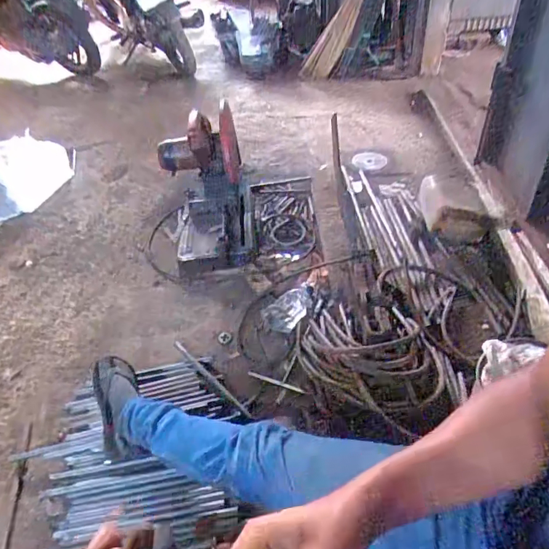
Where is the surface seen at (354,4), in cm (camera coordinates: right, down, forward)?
(44.2, -148.8, 247.6)

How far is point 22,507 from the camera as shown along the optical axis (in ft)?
3.07

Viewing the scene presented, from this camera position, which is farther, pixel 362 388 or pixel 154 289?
pixel 154 289

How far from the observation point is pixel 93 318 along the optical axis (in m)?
1.36

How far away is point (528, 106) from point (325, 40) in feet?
4.32

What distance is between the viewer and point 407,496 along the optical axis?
0.36 metres

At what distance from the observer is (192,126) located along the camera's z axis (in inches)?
53.03

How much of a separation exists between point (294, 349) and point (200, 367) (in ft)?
0.83

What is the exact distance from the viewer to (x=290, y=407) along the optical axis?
1.06m

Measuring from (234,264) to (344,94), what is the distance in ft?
4.55

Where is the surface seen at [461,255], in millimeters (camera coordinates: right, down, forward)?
(578, -60, 1389)

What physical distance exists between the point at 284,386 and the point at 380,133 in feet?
4.79

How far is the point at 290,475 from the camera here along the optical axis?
66.4cm

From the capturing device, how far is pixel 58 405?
1142 mm

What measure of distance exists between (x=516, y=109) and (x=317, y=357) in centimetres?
115.5

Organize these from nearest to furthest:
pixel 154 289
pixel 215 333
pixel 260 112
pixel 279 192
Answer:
pixel 215 333
pixel 154 289
pixel 279 192
pixel 260 112

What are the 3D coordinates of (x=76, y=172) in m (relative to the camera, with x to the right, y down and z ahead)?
(-0.920, -0.472, 2.086)

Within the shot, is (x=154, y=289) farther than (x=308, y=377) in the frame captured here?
Yes

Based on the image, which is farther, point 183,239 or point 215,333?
point 183,239

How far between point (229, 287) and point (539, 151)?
116.3 centimetres

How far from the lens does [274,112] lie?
2.26 meters

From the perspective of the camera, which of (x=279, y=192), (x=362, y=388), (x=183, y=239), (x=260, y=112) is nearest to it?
(x=362, y=388)

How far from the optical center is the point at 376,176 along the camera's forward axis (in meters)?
1.88
